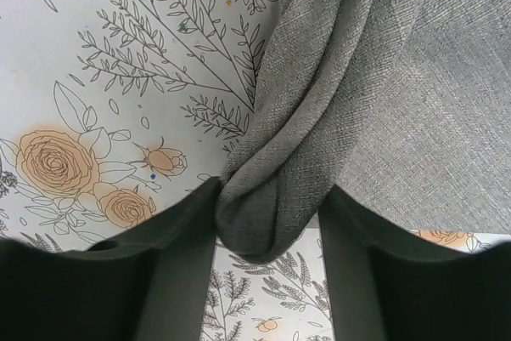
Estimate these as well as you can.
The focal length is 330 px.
Measure the gap from the fingertips to the soft grey cloth napkin near <399, 88>.
a. 17 millimeters
b. 71 millimeters
c. 35 millimeters
b. 71 millimeters
